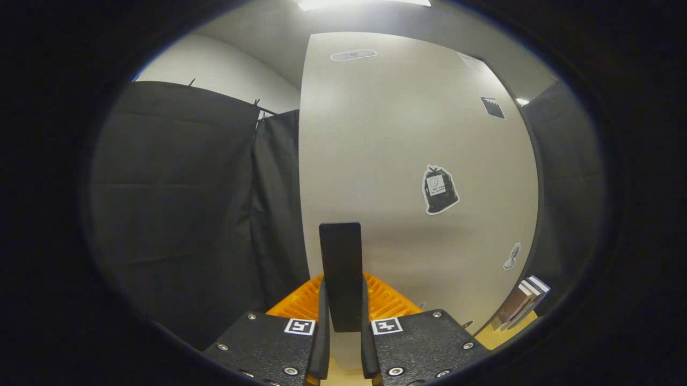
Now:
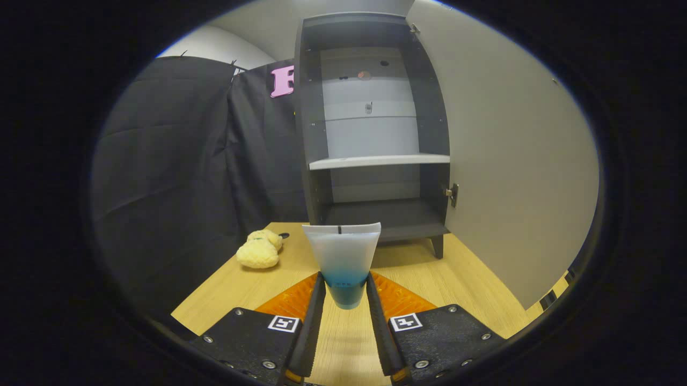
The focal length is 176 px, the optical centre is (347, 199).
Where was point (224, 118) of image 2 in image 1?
[249, 173]
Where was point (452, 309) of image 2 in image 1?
on the gripper
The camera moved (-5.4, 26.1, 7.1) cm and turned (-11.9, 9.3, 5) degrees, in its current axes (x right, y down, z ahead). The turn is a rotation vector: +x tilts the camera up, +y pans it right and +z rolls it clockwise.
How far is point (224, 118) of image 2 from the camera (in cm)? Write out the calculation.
In image 1: (249, 173)
Lens distortion: too large to triangulate
Depth ≈ 79.4 cm
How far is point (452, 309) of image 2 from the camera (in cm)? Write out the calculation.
In image 1: it moves with the camera, so can't triangulate
Depth ≈ 6.2 cm
